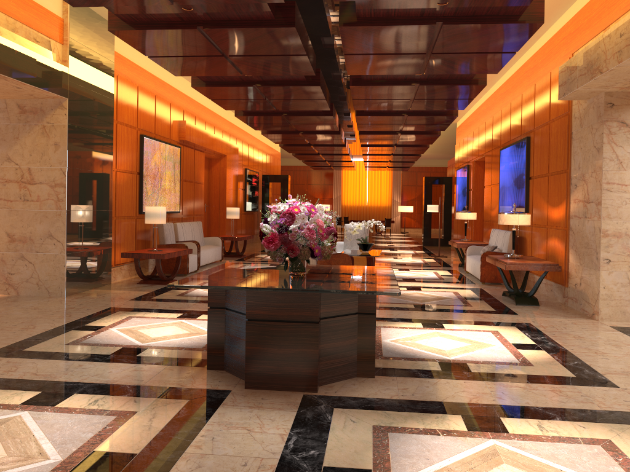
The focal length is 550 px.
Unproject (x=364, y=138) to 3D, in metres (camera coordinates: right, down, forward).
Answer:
(1.40, -2.13, 15.37)

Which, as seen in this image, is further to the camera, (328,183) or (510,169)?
(328,183)

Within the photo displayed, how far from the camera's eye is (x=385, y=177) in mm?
31126

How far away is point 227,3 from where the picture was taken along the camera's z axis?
5.61 metres

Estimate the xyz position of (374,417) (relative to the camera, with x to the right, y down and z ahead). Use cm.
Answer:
(37, 126, 337)

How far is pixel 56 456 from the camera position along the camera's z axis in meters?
2.77

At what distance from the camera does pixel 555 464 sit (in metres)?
2.78

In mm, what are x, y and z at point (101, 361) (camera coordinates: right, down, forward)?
(-1752, 1208, 4481)

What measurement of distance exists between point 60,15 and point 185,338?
5.01 meters

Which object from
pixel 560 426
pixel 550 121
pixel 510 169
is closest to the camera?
pixel 560 426

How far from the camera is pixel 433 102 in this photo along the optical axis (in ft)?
32.9

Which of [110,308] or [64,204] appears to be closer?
[110,308]

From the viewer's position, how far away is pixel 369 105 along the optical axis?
1045 centimetres

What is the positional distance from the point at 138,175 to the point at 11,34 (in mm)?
3755

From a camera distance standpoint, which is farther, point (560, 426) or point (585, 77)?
point (585, 77)

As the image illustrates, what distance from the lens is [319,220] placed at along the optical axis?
14.1ft

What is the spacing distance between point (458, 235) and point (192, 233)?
8.63 metres

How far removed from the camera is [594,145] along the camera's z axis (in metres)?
6.72

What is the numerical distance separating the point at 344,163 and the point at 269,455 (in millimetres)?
21592

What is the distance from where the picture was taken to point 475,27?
5.91 metres

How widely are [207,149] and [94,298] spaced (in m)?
7.02

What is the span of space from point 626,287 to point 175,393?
5.40 metres

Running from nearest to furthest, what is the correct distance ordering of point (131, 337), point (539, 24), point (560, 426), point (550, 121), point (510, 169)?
point (560, 426) → point (131, 337) → point (539, 24) → point (550, 121) → point (510, 169)
